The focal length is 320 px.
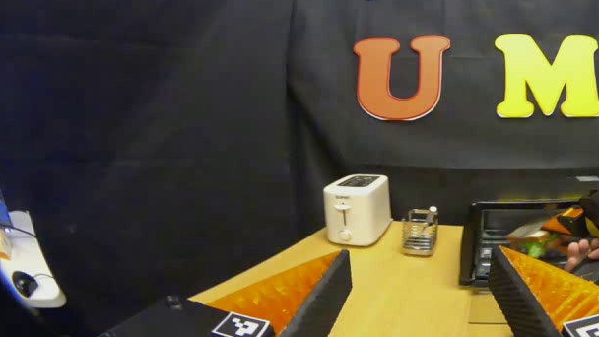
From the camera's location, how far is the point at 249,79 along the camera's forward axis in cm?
92.0

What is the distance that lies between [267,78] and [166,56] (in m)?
0.35

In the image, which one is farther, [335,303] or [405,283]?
[405,283]

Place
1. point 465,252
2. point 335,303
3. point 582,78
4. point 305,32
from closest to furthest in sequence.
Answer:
point 335,303 < point 465,252 < point 582,78 < point 305,32

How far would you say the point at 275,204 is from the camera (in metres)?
1.03

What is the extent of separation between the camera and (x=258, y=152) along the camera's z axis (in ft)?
3.19

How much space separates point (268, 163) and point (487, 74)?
733 millimetres

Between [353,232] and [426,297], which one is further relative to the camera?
[353,232]

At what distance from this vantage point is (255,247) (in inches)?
39.09

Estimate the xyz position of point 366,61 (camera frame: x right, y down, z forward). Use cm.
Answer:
(19.9, -38.0, 92.0)

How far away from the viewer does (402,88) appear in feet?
2.88

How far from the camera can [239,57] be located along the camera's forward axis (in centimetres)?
88.3

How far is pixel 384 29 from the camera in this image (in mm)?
884

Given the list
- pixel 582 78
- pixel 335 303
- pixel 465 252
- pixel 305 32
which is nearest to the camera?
pixel 335 303

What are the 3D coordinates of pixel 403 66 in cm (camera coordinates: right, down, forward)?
(30.3, -35.0, 86.4)

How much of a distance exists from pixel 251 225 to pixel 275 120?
0.38 meters

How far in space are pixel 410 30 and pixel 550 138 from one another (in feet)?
1.89

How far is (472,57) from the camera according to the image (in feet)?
2.46

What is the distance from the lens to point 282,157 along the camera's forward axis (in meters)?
1.03

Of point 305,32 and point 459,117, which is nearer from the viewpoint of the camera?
point 459,117

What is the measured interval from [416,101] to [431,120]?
0.08m

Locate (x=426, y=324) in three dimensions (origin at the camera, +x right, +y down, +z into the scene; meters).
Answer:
(0.154, 0.270, 0.388)

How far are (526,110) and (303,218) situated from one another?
0.84m
